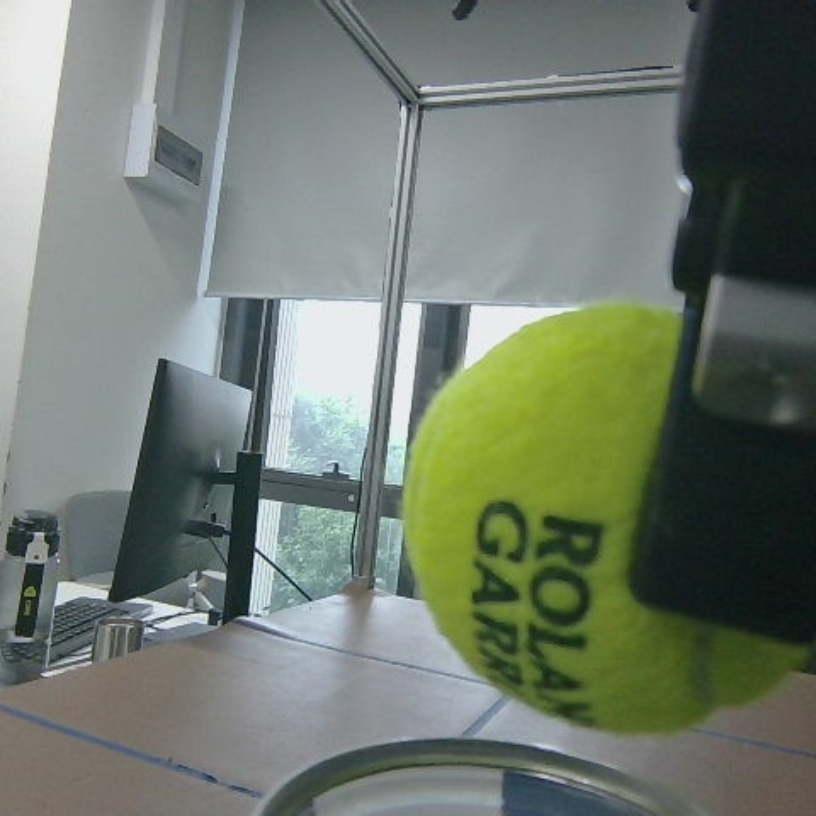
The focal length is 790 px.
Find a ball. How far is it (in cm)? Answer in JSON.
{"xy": [531, 458], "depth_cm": 11.8}
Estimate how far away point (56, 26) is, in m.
2.295
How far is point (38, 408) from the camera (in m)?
2.311
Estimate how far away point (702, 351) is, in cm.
10.2
